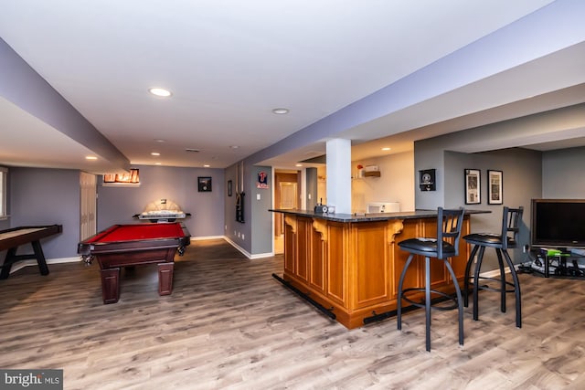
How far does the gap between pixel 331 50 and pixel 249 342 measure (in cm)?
236

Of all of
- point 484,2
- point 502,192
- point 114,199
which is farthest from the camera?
point 114,199

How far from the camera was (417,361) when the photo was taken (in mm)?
2062

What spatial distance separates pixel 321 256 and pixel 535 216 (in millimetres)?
3867

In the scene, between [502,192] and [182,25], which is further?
[502,192]

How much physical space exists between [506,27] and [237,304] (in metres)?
3.32

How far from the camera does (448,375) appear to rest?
1890 mm

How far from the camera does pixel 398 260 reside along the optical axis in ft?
9.55

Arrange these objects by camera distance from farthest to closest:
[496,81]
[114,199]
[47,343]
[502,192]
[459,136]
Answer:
[114,199], [502,192], [459,136], [47,343], [496,81]

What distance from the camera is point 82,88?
2217mm

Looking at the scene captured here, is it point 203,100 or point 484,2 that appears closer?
point 484,2

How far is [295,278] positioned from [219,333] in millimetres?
1367

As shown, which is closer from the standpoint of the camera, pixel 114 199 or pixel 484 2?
pixel 484 2

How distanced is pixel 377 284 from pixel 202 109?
2.54 metres

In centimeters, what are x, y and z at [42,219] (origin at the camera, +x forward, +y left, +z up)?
(497, 458, -45)

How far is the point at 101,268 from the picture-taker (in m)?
3.22

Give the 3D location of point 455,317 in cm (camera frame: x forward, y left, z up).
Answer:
(279, -168, -126)

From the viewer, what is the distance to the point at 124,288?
381cm

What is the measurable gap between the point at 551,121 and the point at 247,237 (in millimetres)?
5049

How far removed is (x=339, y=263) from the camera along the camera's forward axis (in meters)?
2.78

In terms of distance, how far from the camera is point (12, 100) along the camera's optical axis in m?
1.67

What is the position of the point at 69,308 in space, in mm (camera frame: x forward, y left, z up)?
(3072, 2523, -1285)

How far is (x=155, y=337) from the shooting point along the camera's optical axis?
2443 millimetres
